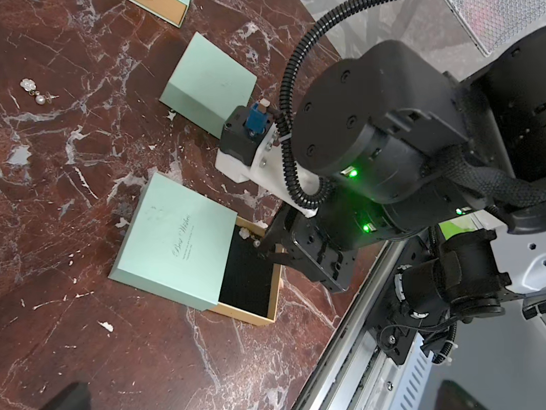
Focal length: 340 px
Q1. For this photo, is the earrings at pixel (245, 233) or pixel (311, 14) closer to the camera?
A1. The earrings at pixel (245, 233)

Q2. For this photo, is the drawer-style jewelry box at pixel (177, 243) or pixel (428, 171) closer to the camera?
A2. Pixel (428, 171)

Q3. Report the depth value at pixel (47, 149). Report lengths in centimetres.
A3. 30.9 cm

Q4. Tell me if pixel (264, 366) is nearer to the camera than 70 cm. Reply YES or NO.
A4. YES

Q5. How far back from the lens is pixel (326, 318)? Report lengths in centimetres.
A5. 42.1 cm

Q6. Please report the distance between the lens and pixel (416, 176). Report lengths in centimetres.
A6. 18.7 cm

